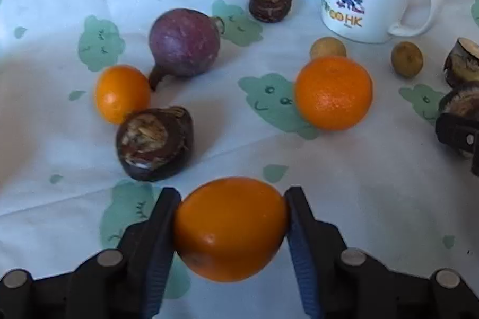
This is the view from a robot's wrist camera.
Operator: How wide should I open the fingers to get around the round orange fruit at column 230, row 227?
Robot: 36 mm
Operator: What's the depth to the round orange fruit at column 230, row 227?
Robot: 92 mm
